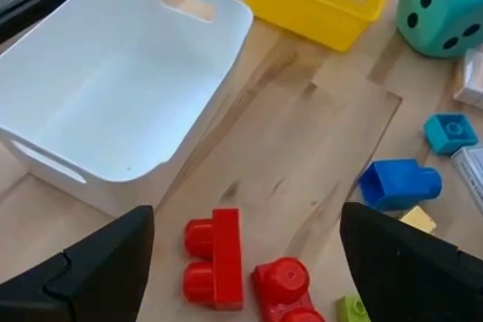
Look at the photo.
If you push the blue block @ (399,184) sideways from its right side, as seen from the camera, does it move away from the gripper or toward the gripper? Toward the gripper
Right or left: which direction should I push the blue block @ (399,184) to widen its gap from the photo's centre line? Right
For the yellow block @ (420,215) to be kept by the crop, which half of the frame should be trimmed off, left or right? Left
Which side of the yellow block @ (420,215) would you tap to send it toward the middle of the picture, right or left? Right
